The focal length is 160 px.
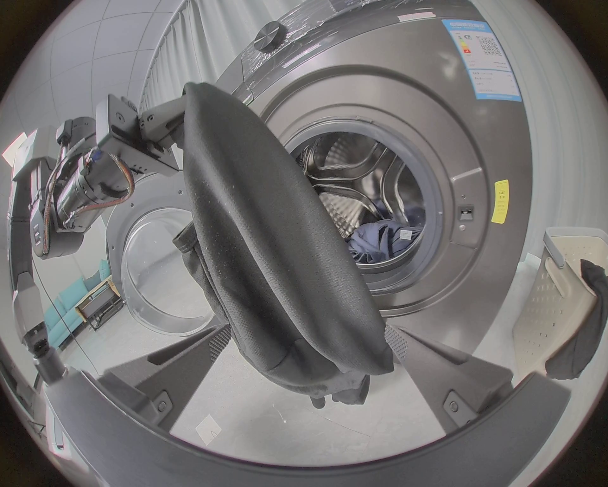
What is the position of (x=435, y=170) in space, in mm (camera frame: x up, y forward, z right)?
(92, 163, 164)

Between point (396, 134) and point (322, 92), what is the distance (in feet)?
0.401

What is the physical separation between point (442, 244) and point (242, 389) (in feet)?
2.366

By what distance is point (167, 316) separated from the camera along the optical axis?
1.149 ft

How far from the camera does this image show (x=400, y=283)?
0.267 metres

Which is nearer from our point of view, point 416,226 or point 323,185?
point 416,226

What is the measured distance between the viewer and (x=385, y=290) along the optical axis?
293 mm

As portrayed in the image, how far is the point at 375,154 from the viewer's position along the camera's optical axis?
42.8cm

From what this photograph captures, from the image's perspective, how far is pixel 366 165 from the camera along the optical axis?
0.458 metres

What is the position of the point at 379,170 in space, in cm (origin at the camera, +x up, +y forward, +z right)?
(21.5, 43.9, 22.2)

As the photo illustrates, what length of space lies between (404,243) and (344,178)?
281mm

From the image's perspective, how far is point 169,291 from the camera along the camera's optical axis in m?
0.342

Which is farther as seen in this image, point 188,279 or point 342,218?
point 342,218

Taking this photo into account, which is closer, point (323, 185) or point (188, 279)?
point (188, 279)

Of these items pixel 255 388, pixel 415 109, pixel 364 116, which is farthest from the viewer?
pixel 255 388

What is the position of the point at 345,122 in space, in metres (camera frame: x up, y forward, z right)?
(0.164, 0.191, 0.055)

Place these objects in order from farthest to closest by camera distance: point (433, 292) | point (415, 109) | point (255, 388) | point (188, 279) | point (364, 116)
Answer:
point (255, 388)
point (188, 279)
point (433, 292)
point (364, 116)
point (415, 109)

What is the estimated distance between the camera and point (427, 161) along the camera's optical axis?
16.4cm

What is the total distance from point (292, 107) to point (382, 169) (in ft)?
1.071

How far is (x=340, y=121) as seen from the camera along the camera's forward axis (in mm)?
193

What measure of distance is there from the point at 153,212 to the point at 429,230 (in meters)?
0.525

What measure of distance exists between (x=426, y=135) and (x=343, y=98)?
12.0cm

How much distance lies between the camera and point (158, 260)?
310 mm
